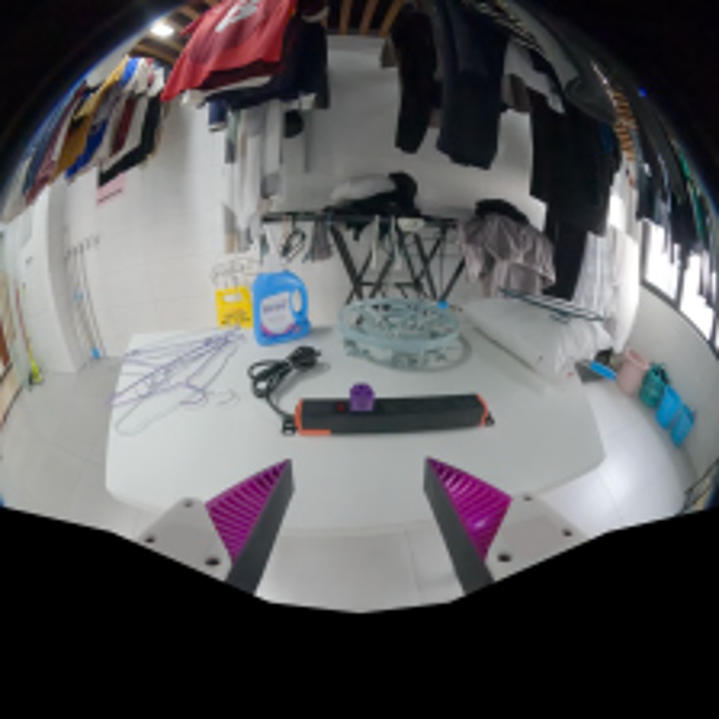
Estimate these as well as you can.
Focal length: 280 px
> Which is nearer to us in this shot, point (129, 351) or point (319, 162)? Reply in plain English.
Point (129, 351), I think.
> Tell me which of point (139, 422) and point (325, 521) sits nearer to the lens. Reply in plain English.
Point (325, 521) sits closer.
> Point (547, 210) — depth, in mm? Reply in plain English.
1185 mm or so.
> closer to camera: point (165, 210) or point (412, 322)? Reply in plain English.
Point (412, 322), it seems.
